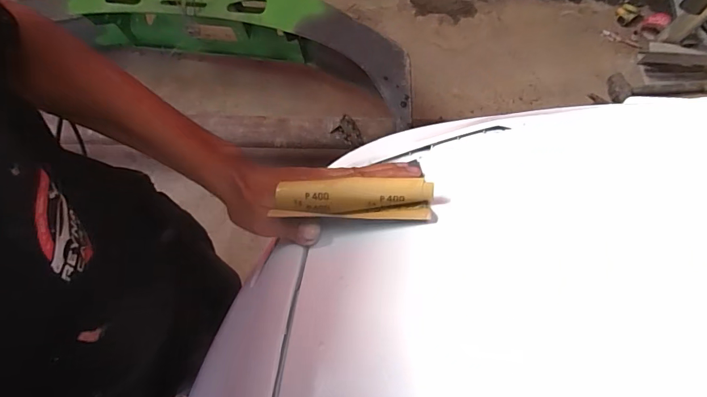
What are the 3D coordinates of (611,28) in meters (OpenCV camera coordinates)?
(1.191, -0.785, 1.887)

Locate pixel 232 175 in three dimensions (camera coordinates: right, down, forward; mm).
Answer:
(-122, -23, 410)

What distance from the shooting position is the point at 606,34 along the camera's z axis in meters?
1.86

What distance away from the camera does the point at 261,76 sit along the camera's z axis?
1.90m

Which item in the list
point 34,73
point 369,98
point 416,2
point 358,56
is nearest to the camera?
point 34,73

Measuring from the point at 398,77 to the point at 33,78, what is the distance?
1054 millimetres

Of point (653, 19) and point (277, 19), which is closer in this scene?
point (277, 19)

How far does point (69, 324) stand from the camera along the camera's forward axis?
0.38m

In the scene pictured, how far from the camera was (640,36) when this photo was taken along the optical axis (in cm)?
187.9

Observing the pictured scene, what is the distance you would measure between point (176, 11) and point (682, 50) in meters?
1.99

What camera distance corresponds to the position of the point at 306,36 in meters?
1.40

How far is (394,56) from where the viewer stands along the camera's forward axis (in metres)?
1.31

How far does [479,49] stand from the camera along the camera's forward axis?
1.90m

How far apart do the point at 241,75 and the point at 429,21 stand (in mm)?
928

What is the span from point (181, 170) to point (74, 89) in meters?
0.12

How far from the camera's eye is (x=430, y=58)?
1905mm

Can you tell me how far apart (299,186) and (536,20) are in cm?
192.3

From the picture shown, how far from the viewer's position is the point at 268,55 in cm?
172.6

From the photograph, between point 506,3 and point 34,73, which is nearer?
point 34,73

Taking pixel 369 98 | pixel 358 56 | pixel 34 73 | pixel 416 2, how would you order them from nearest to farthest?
1. pixel 34 73
2. pixel 358 56
3. pixel 369 98
4. pixel 416 2

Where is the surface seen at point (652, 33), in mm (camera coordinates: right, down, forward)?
(1346, -741, 1837)

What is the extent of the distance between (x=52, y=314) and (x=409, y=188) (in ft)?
1.14

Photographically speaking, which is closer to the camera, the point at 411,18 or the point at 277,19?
the point at 277,19
